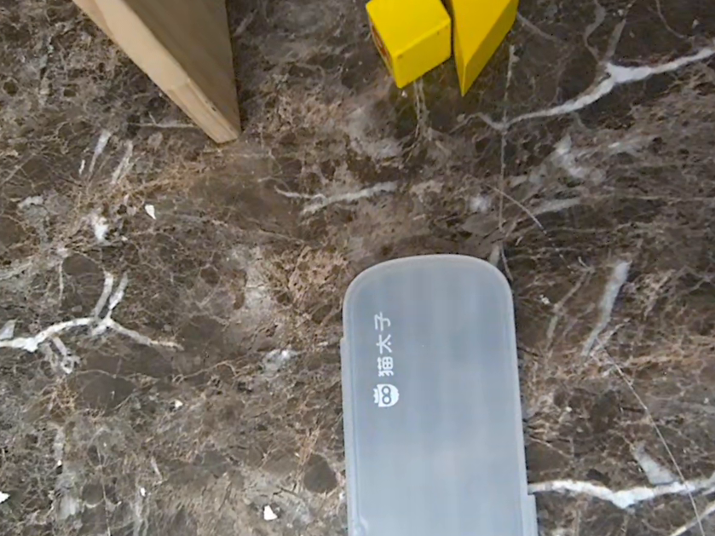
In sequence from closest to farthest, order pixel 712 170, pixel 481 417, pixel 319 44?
pixel 481 417 < pixel 712 170 < pixel 319 44

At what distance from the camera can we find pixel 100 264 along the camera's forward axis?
300 millimetres

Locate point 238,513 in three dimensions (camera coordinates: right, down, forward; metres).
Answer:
(-0.059, 0.111, 0.267)

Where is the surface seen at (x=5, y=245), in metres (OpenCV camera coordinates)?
(-0.200, -0.011, 0.311)

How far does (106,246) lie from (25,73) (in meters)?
0.11

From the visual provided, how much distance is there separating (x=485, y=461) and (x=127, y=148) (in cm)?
23.6

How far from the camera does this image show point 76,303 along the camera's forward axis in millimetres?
298

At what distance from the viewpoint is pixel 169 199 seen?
30.1cm

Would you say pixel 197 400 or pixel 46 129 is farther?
pixel 46 129

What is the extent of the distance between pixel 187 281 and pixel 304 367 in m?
0.07

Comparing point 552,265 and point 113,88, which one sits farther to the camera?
point 113,88

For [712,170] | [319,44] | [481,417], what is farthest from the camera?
[319,44]

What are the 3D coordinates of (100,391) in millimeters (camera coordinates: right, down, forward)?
(-135, 61, 287)

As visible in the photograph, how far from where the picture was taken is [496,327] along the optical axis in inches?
9.74

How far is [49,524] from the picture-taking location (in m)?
0.28

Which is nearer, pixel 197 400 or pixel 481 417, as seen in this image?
pixel 481 417

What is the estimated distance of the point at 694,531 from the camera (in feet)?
0.79

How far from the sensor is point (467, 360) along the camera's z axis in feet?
0.81

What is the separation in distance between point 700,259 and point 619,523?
0.11 m

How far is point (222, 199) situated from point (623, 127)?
0.633 feet

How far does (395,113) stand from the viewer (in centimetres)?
29.0

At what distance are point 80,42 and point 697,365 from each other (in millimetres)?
349

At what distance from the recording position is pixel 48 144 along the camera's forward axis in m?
0.32
